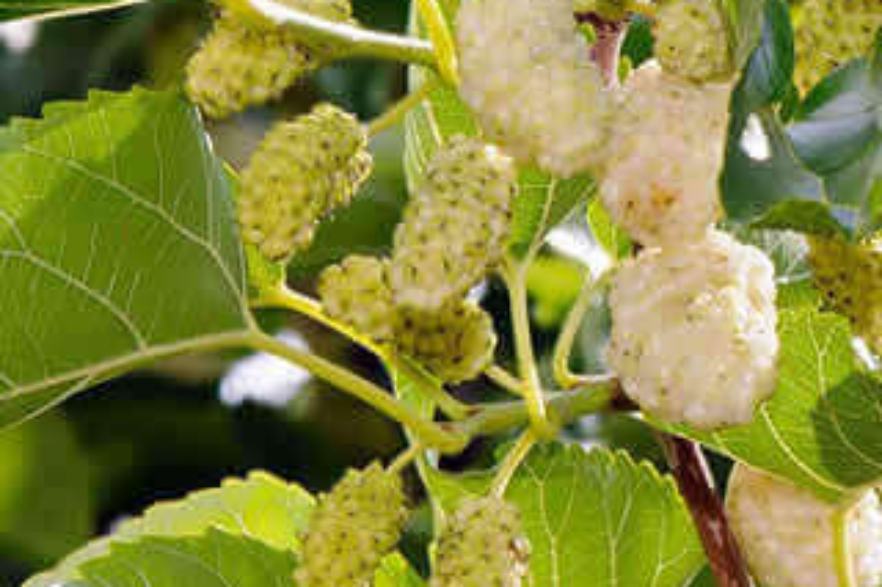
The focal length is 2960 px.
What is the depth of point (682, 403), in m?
0.328
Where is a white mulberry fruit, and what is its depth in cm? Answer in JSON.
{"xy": [695, 332], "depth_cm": 32.5}
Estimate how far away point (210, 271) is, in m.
0.363
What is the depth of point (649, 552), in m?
0.401
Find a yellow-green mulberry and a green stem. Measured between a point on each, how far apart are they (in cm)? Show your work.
Yellow-green mulberry: pixel (469, 582), depth ≈ 33.4 cm
Green stem: pixel (362, 392), depth ≈ 35.9 cm
Gap in the image plane ≈ 2.5 cm
Depth gap = 35.9 - 33.4 = 2.5 cm
Distance = √(gap in the image plane² + depth gap²) = √(2.5² + 2.5²) = 3.5 cm
